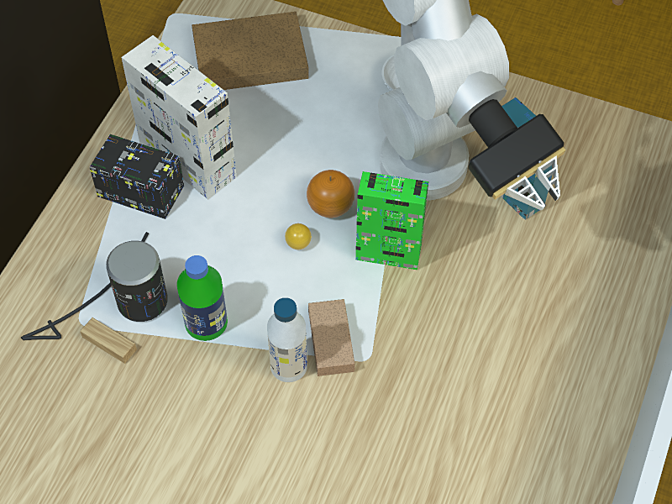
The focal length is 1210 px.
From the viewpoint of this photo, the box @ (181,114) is 1.73 metres away.
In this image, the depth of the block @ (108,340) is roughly 1.71 metres.
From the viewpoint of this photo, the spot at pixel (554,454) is 1.64 metres away.
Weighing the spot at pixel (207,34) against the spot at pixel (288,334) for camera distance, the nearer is the spot at pixel (288,334).
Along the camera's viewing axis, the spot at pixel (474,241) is 1.83 metres out.
